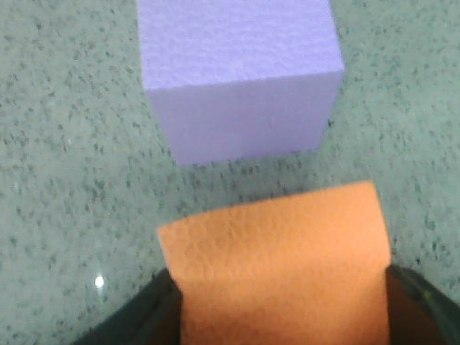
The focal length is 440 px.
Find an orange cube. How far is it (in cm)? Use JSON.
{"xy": [286, 310], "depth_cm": 10.8}
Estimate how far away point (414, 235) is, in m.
0.182
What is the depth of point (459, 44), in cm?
21.3
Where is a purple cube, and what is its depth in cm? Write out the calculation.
Location: (239, 82)
Edges: (142, 82), (340, 82)
Span in pixels = 340 − 142 = 198 px
True span ≈ 6.0 cm
Depth = focal length × true span / span in pixels = 440 × 6.0 / 198 = 13.3 cm
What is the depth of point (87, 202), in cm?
17.7
